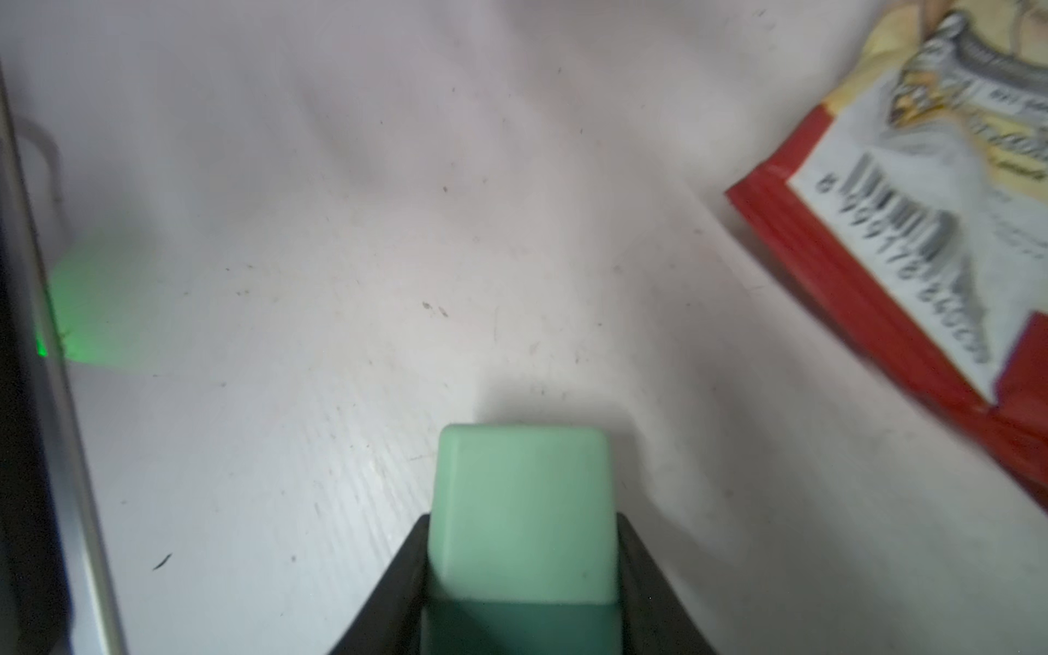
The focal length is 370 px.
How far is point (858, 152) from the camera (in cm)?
9.5
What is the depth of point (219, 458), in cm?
11.6
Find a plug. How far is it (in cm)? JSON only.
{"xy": [522, 498], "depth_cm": 7.9}
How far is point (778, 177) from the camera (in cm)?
9.2
